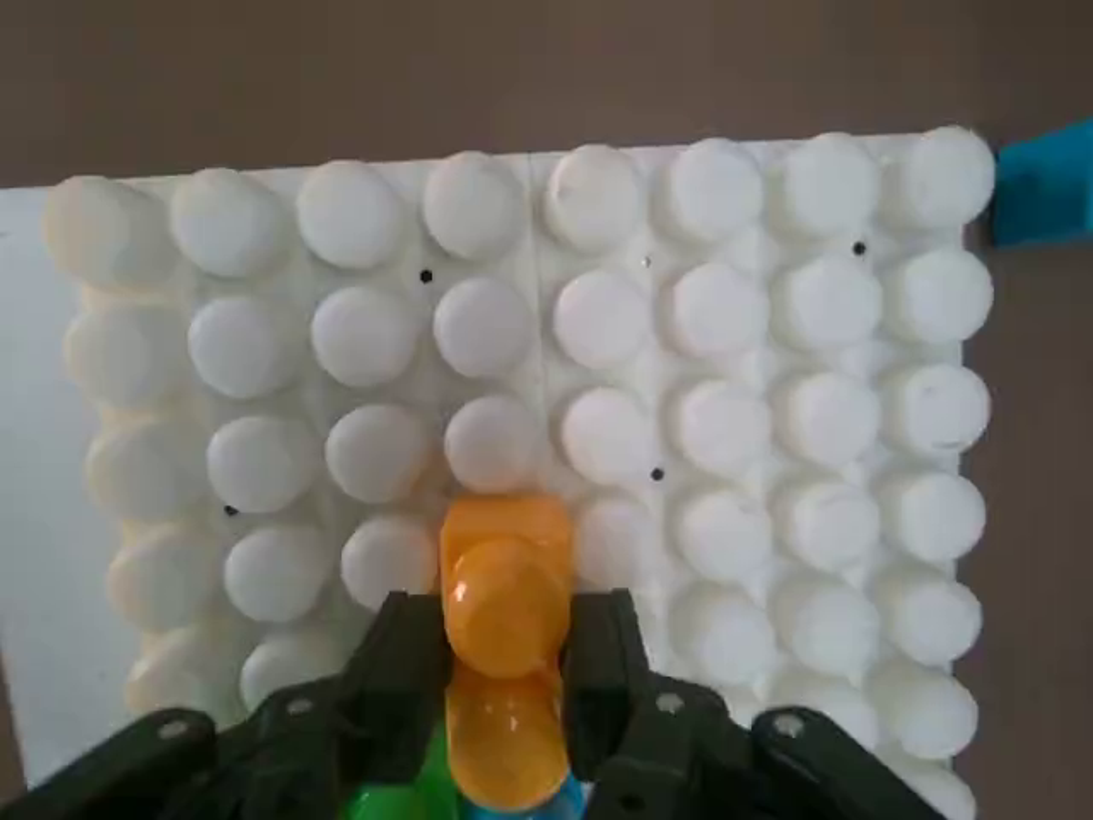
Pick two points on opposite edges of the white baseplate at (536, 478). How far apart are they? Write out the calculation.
Physical span: about 24.5 cm
Endpoints: (87, 484), (962, 473)
Span in pixels = sqrt((962 - 87)^2 + (484 - 473)^2) = 875 px
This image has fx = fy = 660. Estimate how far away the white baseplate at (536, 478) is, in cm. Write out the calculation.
Depth = focal length * physical span / span in pixels = 660 * 24.5 / 875 = 18.5 cm
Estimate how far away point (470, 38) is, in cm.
19.4
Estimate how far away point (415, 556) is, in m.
0.182
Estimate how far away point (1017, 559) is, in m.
0.233
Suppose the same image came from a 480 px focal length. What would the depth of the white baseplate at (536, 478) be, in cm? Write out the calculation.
Depth = focal length * physical span / span in pixels = 480 * 24.5 / 875 = 13.4 cm
